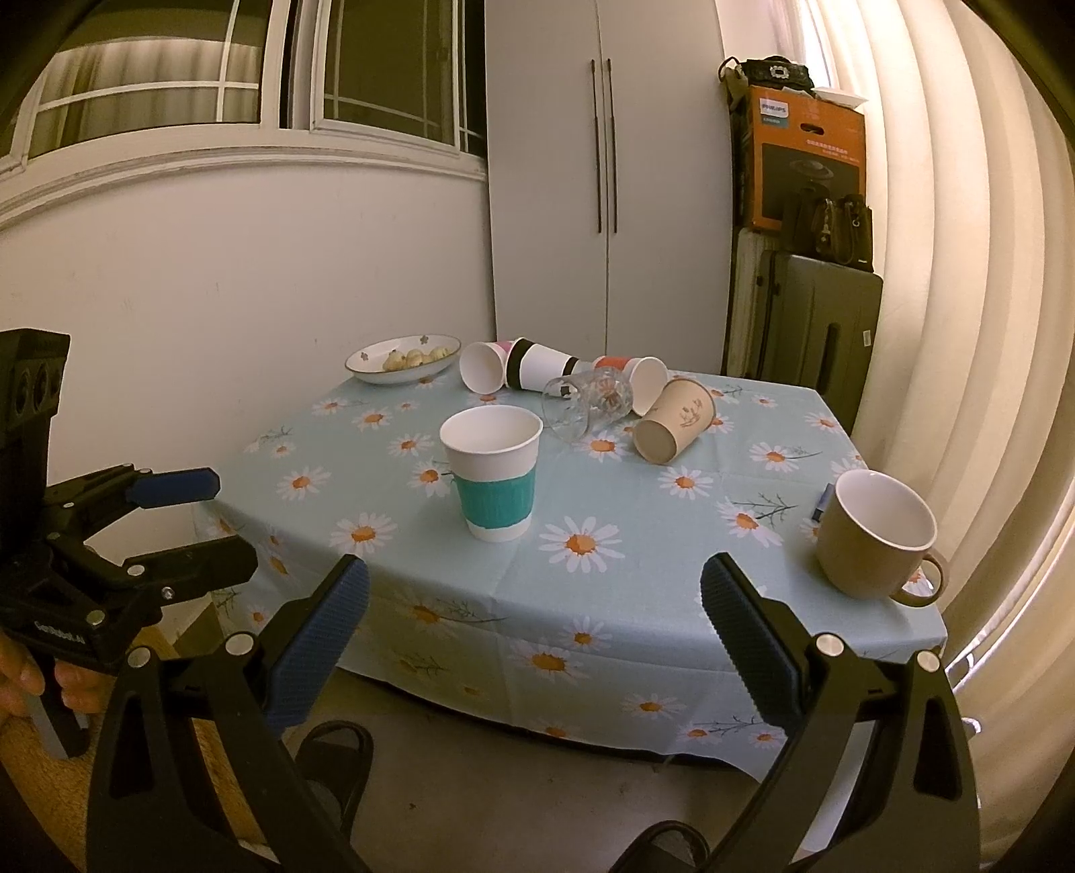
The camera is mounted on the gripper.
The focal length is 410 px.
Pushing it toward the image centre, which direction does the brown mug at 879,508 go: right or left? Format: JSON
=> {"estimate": "left"}
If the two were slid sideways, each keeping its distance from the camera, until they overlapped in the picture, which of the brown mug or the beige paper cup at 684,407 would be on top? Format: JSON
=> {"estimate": "the brown mug"}
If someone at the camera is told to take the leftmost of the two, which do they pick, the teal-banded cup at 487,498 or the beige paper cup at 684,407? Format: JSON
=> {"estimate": "the teal-banded cup"}
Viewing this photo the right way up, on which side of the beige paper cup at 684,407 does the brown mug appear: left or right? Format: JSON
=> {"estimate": "right"}
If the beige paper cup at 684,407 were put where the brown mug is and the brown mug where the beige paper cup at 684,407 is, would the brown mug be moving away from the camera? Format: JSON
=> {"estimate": "yes"}
